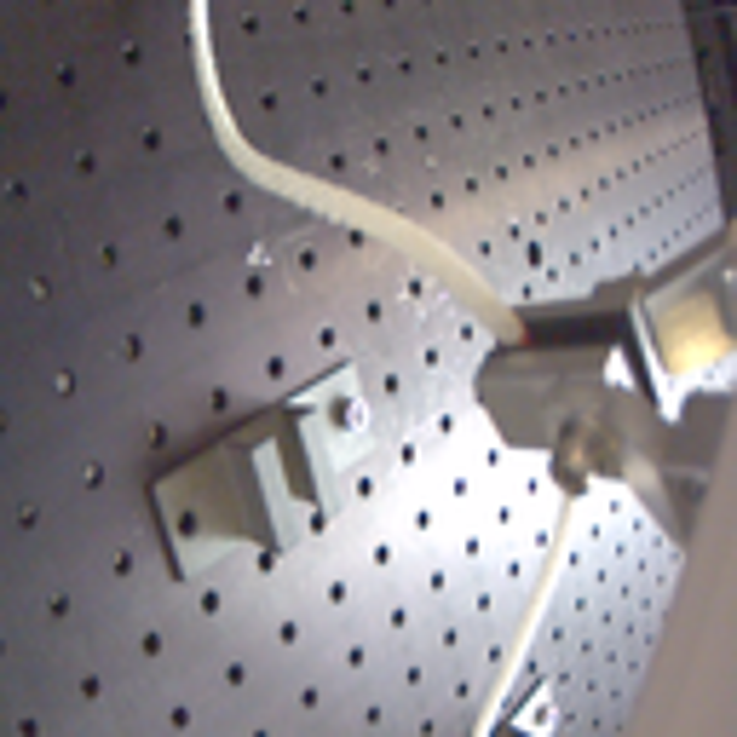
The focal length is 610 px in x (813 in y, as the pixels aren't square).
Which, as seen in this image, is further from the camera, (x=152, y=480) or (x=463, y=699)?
(x=463, y=699)

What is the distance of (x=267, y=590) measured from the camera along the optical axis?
0.229 metres

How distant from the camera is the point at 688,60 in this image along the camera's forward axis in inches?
18.66

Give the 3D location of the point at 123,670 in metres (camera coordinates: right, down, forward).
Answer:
(-0.089, 0.080, 0.193)

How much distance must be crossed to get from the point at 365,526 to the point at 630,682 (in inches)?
10.59

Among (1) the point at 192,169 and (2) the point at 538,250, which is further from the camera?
(2) the point at 538,250

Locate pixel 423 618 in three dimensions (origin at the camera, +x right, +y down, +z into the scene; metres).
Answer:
(0.023, 0.088, 0.278)

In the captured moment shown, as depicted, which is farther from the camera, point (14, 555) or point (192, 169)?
point (192, 169)

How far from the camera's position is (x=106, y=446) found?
0.193 metres

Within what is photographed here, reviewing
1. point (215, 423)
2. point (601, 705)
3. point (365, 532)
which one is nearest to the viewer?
point (215, 423)

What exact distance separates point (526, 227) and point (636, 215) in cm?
13.1

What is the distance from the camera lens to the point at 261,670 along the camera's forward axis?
227 mm

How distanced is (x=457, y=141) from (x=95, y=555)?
0.219 meters

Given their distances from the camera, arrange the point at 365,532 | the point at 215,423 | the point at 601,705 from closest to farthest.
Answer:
the point at 215,423 → the point at 365,532 → the point at 601,705

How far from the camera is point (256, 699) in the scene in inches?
8.85

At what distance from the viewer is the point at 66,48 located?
0.597 ft

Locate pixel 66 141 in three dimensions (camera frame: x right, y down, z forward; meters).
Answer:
(-0.105, -0.060, 0.183)

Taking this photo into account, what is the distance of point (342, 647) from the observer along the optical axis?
0.250 m

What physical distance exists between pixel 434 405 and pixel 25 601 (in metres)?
0.186

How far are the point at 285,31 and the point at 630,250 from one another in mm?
272

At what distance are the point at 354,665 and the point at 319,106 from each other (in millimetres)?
182

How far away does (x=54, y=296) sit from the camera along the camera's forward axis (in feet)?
0.597

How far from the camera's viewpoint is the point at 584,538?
0.359m
